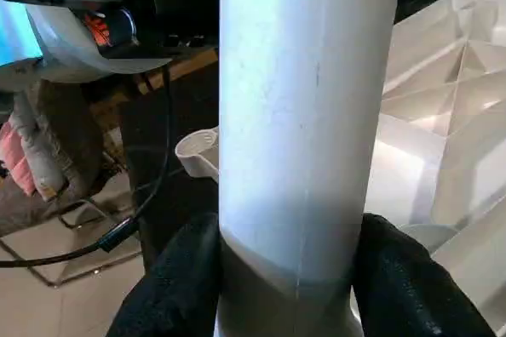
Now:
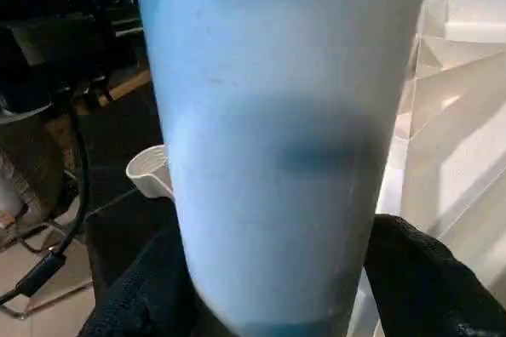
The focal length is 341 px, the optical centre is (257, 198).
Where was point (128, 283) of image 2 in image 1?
on the gripper
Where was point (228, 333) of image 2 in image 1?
on the gripper
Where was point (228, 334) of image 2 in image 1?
on the gripper
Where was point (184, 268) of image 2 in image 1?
on the gripper
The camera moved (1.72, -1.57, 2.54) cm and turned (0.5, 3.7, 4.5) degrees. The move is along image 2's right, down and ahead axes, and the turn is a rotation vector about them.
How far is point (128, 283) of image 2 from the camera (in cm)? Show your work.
In image 1: it moves with the camera, so can't triangulate
Depth by eye: about 7.2 cm
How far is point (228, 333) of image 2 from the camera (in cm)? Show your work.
In image 1: it moves with the camera, so can't triangulate
Depth by eye: about 8.0 cm
